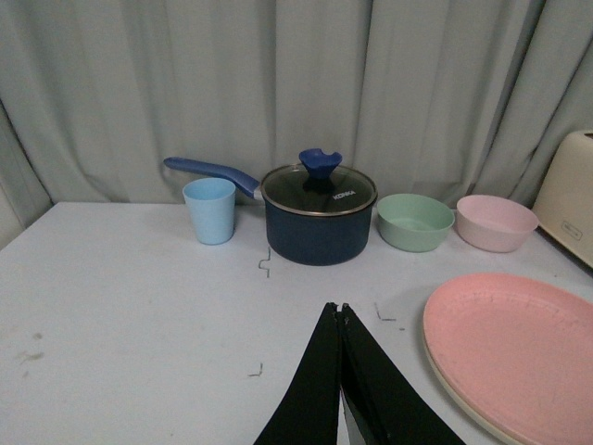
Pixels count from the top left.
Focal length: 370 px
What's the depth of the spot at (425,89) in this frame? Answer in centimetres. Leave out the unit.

52.6

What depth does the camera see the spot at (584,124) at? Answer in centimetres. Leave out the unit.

56.3

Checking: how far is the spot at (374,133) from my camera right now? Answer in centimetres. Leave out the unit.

57.0

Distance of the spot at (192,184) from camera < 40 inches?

yes

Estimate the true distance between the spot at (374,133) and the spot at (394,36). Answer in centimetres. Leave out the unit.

13.7

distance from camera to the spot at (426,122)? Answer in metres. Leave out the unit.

0.562

